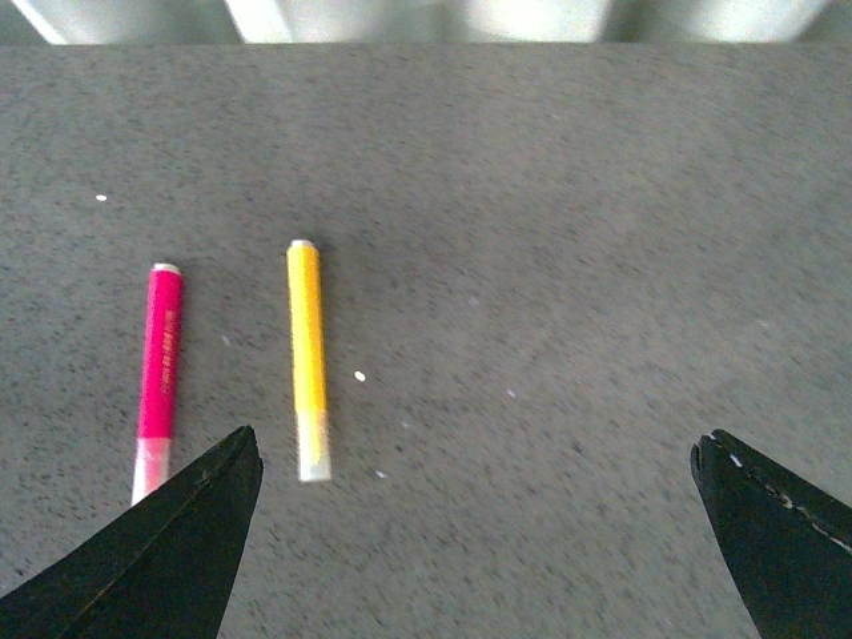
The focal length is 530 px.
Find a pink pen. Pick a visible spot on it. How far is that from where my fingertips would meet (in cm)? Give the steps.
Where the fingertips would meet: at (468, 445), depth ≈ 10.0 cm
Pink pen: at (167, 282), depth ≈ 30.2 cm
Forward = object depth - fingertip depth = 30.2 - 10.0 = 20.2 cm
Right of the fingertips ≈ -15.6 cm
Down from the fingertips ≈ -4.7 cm
Straight-line distance = √(forward² + right² + down²) = √(20.2² + (-15.6)² + (-4.7)²) = 26.0 cm
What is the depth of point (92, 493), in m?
0.28
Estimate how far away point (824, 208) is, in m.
0.32
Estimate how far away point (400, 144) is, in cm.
34.0
